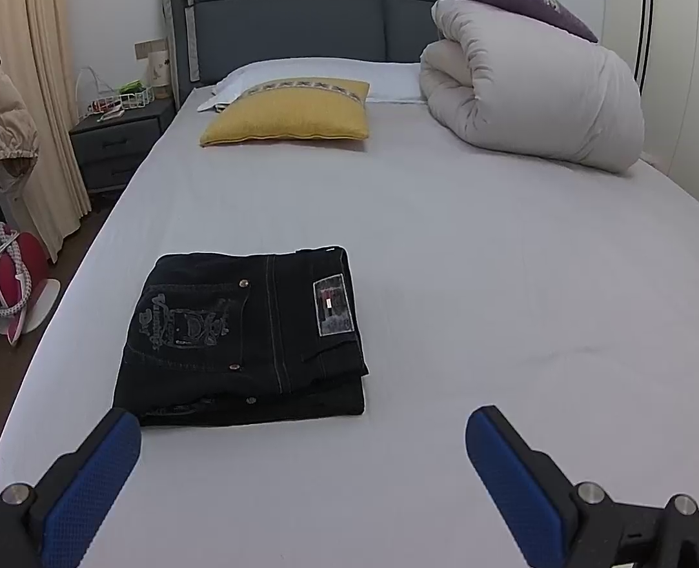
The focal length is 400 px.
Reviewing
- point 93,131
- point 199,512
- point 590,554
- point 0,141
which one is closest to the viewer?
point 590,554

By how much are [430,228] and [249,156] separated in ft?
1.542

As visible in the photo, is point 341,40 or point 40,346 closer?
point 40,346

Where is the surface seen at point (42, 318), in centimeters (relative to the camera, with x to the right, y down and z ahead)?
(-105.1, 11.4, 106.4)

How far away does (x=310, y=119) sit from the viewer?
895 mm

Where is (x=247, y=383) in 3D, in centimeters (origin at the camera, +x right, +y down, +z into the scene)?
(-8.8, 8.6, 32.9)

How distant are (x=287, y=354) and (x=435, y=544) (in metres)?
0.220

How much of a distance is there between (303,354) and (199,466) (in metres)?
0.142

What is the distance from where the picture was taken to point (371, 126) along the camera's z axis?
1.059 m

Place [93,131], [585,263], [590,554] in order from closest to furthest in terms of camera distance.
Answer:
[590,554] → [585,263] → [93,131]

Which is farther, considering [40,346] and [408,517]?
[40,346]

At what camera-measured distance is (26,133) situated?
0.868 metres

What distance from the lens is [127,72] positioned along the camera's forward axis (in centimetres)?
154.8

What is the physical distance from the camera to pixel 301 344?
37.8cm

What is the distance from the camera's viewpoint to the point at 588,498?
6.8cm

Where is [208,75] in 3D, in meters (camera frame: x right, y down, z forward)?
(-0.607, -0.954, 1.532)

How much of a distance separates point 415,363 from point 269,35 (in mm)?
1672

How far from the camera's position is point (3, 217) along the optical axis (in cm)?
99.8

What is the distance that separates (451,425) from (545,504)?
294mm

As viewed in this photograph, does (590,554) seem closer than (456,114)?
Yes

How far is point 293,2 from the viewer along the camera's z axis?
1.446 meters

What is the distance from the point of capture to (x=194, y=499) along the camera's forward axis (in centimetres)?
27.0

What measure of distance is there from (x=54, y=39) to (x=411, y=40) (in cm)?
166.5
